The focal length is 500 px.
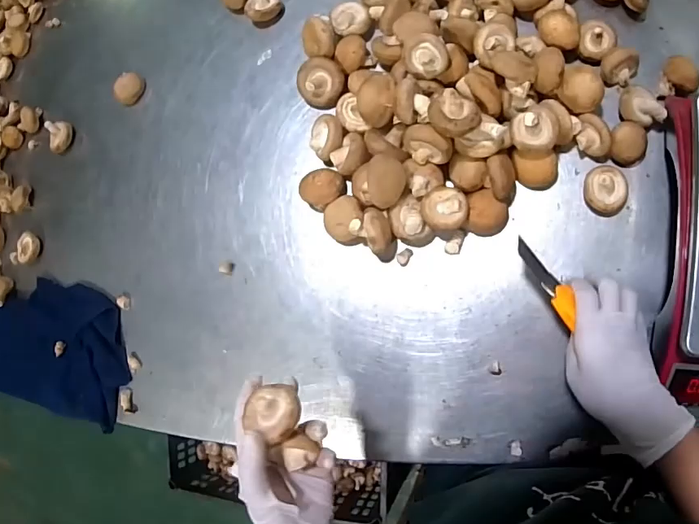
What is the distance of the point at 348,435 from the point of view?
489 millimetres

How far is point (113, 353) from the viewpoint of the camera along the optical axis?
558 mm

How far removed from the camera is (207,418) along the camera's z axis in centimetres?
53.4

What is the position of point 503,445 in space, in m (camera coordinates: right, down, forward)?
(0.148, 0.181, 0.451)

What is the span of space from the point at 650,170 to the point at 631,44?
5.57 inches

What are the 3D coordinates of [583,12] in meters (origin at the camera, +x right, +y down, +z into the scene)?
(0.255, -0.273, 0.455)

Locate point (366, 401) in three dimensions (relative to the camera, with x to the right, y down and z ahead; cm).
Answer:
(1.6, 14.1, 49.0)

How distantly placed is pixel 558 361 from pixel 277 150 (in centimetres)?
36.3

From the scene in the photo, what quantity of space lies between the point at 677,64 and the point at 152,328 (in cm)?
64.5

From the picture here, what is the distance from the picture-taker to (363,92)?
452mm

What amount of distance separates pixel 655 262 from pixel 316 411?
37.0cm

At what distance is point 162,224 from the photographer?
56.1 cm

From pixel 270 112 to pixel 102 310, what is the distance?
314mm

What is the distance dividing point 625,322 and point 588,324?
3.5cm

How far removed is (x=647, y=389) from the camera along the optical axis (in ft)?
1.05

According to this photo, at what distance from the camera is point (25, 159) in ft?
2.09

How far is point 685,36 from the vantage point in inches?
16.29

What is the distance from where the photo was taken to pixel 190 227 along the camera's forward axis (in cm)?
55.1
